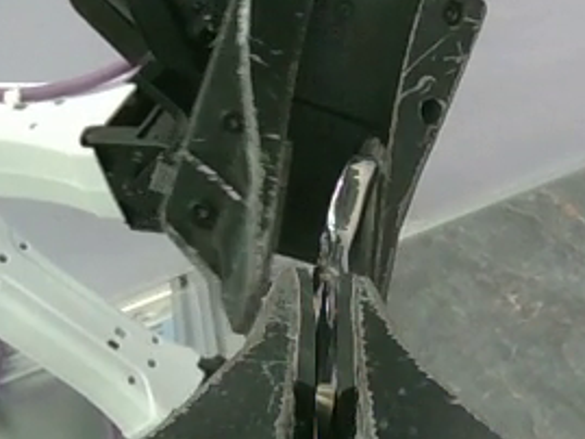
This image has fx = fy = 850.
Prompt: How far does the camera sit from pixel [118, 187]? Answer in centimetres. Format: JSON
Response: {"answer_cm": 41.0}

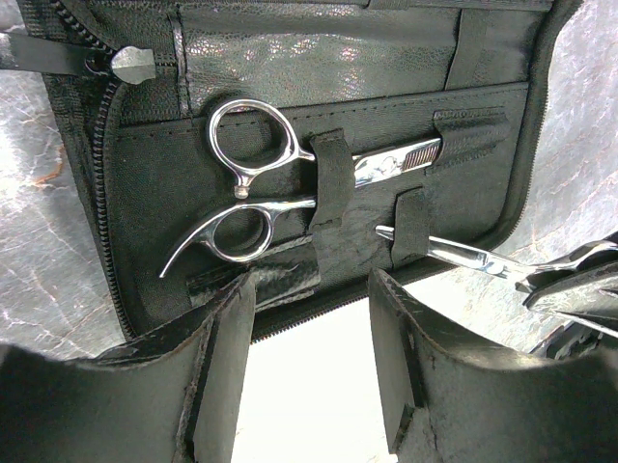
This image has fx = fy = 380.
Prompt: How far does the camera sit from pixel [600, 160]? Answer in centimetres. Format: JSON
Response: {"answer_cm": 29.4}

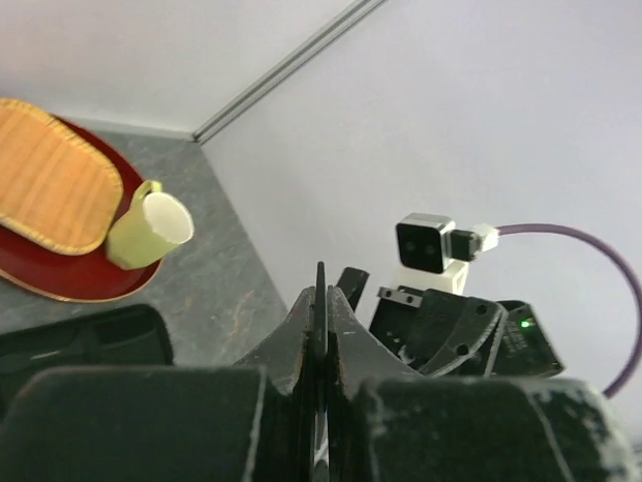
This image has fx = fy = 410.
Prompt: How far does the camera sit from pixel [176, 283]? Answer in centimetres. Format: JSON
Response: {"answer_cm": 68.5}

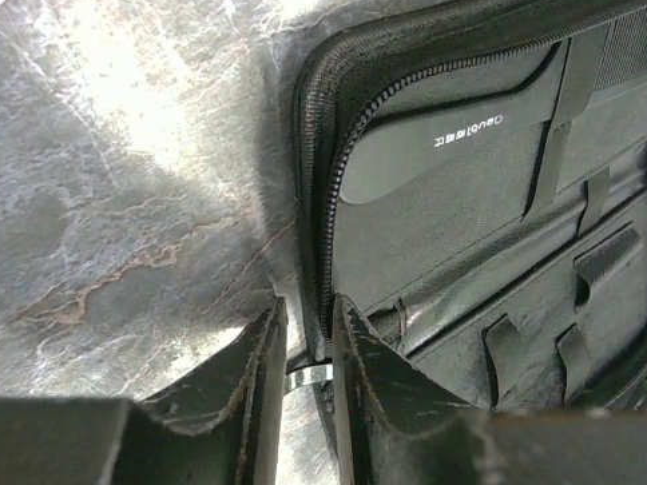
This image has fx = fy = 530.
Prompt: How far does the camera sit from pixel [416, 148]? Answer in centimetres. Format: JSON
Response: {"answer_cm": 13.9}

